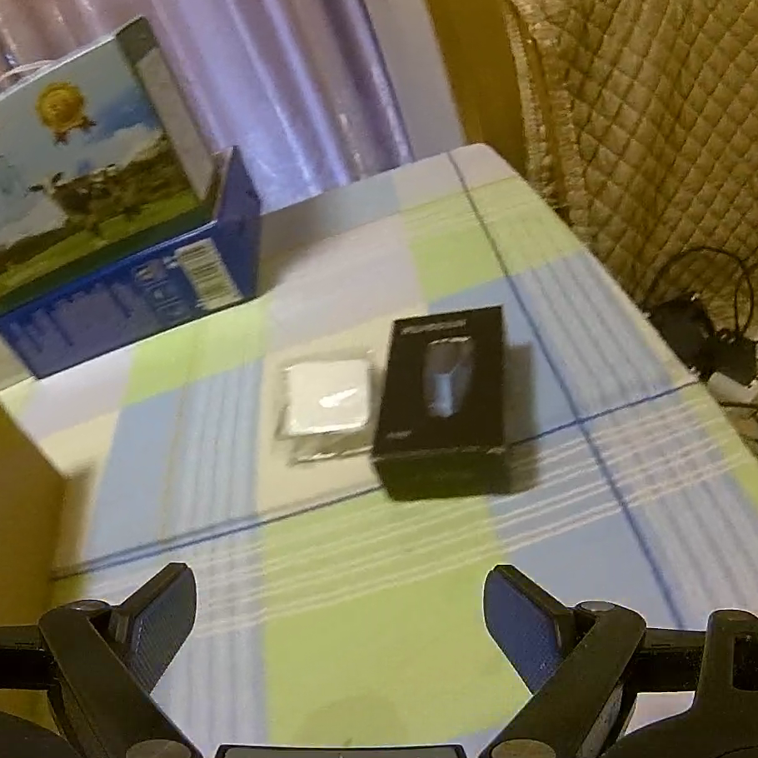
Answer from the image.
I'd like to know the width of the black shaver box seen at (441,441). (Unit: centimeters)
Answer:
7.8 cm
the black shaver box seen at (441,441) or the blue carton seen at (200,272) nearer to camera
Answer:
The black shaver box
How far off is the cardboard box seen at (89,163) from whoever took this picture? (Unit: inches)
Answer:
19.7 in
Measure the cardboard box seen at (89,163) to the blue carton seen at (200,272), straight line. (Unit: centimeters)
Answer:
15.5 cm
